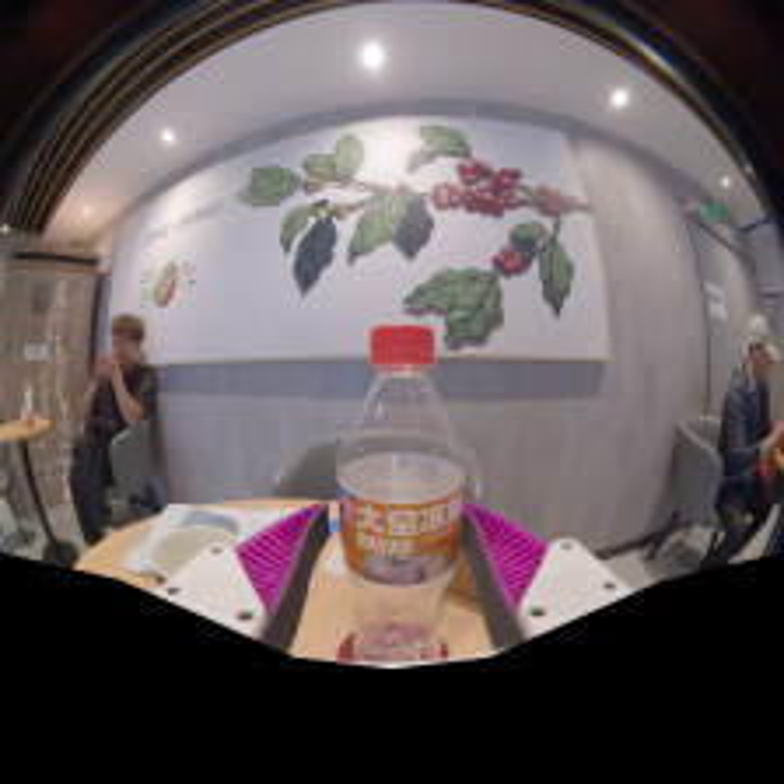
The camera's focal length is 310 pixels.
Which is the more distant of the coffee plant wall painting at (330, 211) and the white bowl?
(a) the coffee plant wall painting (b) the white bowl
(a)
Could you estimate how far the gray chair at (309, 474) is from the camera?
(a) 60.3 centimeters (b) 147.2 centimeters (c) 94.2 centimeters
(c)
